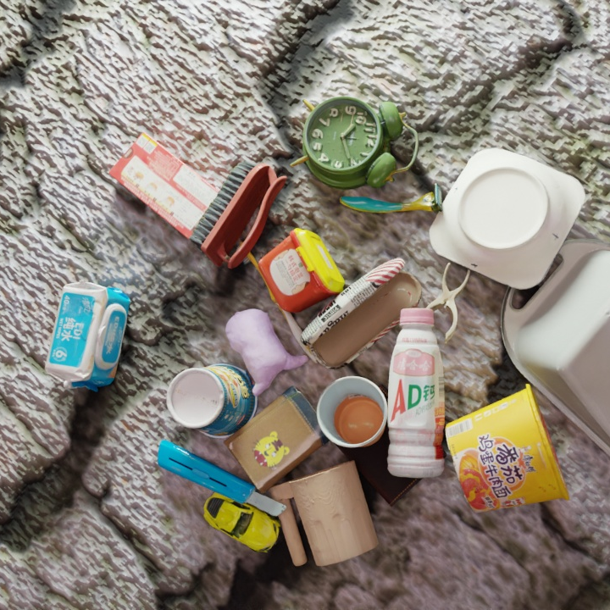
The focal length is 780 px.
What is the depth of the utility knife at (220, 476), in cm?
97.0
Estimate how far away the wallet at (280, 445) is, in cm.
96.3
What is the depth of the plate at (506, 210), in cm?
96.7
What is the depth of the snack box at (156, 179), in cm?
104.7
